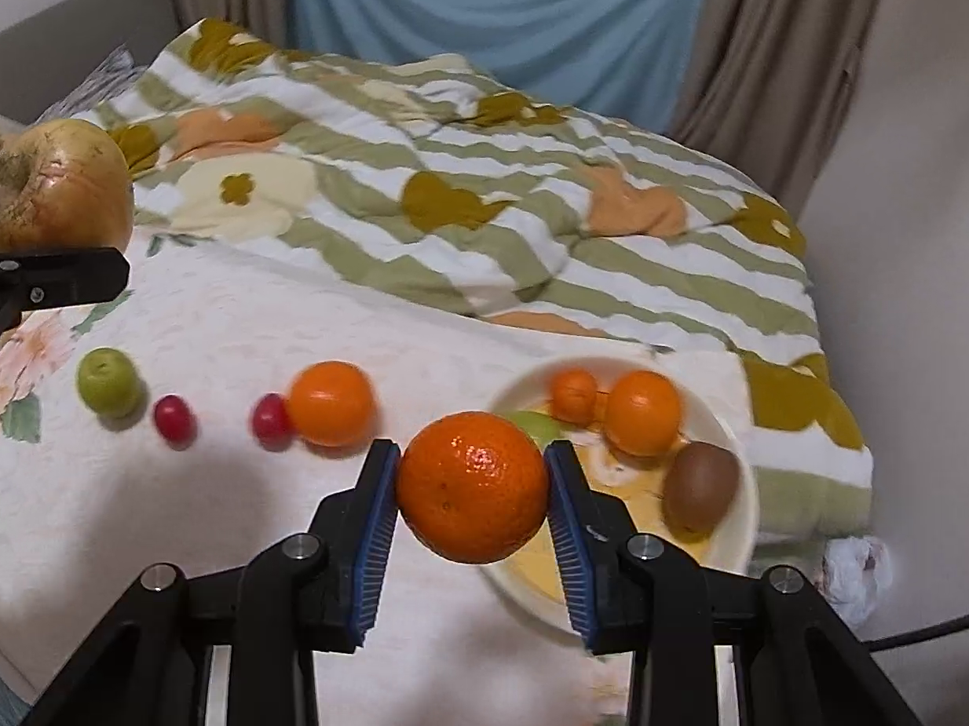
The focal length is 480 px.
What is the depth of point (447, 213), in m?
0.74
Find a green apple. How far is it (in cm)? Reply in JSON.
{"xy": [107, 381], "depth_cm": 26.8}
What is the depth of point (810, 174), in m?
1.02
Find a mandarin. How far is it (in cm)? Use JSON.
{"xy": [644, 402], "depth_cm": 29.6}
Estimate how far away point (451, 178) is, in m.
0.88
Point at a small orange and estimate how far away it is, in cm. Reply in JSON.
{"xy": [473, 487], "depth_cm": 10.0}
